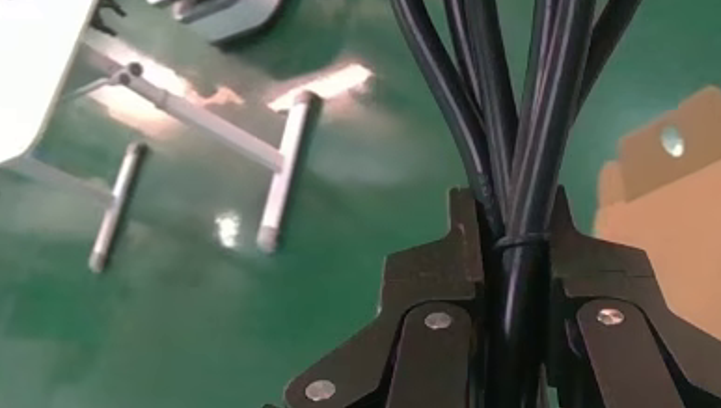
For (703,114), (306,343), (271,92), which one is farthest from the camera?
(271,92)

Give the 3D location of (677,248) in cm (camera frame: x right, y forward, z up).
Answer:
(21.8, 53.6, -3.1)

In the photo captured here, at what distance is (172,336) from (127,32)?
1.473 meters

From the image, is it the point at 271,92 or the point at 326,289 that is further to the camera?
the point at 271,92

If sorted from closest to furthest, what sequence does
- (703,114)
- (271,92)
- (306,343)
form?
(703,114), (306,343), (271,92)

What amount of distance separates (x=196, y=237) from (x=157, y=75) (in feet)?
2.703

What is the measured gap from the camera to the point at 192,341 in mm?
2210

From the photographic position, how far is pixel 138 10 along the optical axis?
10.782 feet

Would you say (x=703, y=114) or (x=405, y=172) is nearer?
(x=703, y=114)

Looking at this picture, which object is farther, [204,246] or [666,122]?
[204,246]

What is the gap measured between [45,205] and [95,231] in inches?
17.73

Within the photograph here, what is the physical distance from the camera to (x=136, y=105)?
2.979 meters

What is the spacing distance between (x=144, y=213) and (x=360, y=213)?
93.0cm

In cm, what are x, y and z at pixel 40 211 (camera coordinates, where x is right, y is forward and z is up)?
(-116.8, 314.5, -2.8)

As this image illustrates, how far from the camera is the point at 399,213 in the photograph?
190.7cm

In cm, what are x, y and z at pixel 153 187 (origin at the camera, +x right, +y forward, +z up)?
(-64.4, 266.5, 5.3)

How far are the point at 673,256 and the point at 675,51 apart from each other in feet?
3.899

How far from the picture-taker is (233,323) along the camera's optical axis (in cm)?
213.2

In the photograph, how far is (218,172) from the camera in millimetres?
2457

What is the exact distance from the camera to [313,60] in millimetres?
2385

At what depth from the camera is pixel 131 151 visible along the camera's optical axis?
2.814 meters

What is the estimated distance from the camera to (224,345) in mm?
2117

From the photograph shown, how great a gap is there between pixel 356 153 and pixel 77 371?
1122mm
